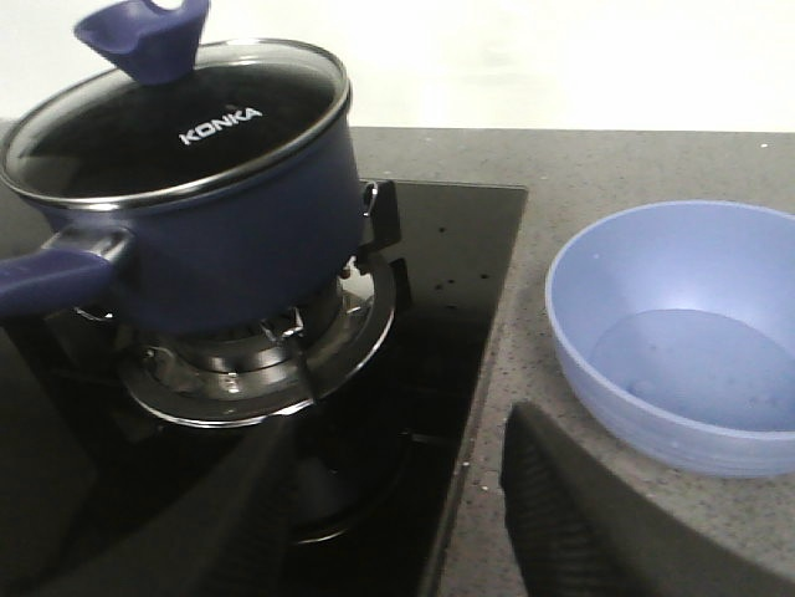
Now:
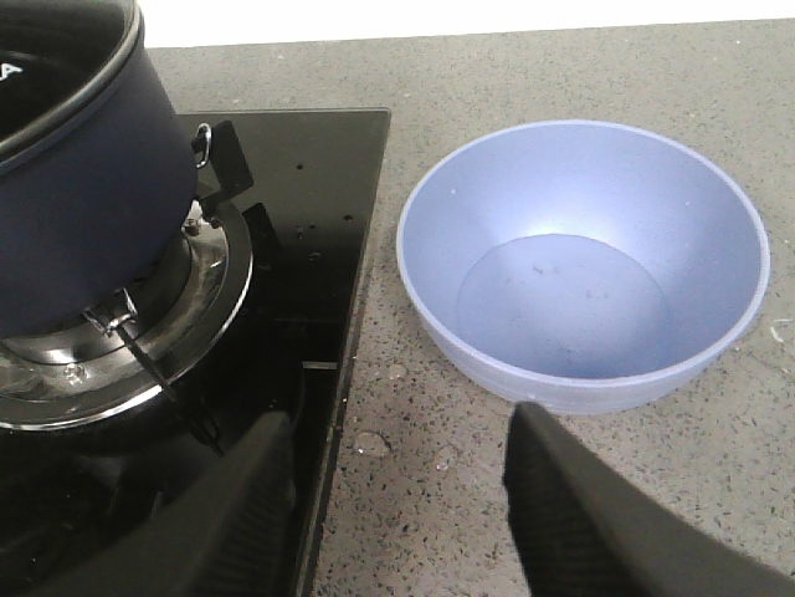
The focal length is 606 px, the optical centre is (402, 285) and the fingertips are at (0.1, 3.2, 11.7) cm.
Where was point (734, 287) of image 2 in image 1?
out of view
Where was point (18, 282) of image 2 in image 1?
[220, 286]
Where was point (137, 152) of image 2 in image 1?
[329, 193]
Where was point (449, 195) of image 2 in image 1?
[592, 259]
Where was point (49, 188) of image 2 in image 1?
[262, 211]
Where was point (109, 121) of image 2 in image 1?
[312, 166]
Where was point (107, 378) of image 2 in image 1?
[260, 390]
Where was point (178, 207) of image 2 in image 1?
[348, 245]
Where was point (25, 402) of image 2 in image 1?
[190, 400]
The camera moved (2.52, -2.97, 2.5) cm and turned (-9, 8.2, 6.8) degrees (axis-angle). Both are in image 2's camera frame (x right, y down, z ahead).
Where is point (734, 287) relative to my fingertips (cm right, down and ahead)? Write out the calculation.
Same point in image 1: out of view, so can't triangulate
Depth by eye ≈ 24.2 cm
Right of the camera ≈ 13.1 cm
Down from the camera ≈ 0.1 cm
Offset = (right, down, depth) - fingertips = (13.1, 0.1, 24.2) - (0.1, 3.2, 11.7) = (13.0, -3.1, 12.5) cm
Would the fingertips close on that exact spot? no
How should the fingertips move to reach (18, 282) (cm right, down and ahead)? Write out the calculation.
Same point in image 1: (220, 286)
Lens distortion: small
Corrected for the turn = (220, 286) rotated by (9, -8.2, -6.8) degrees = (114, 216)
Shift in x = 114 - 18 = 96 px
Pixels from centre = 114 - 402 = -288 px
Depth = (focal length × move right - pixels from centre × move ahead) / shift = (606 × 2.52 - (-288) × 2.5) / 96 = (1527.12 - (-720)) / 96 = 2247.12 / 96 = 23.4 cm
Right of the camera = (x - centre x) × depth / focal length = (18 - 402) × 23.4 / 606 = -14.8 cm
Down from the camera = (y - centre y) × depth / focal length = (282 - 285) × 23.4 / 606 = -0.1 cm
Offset = (right, down, depth) - fingertips = (-14.8, -0.1, 23.4) - (0.1, 3.2, 11.7) = (-14.9, -3.3, 11.7) cm
Would the fingertips close on that exact spot? no
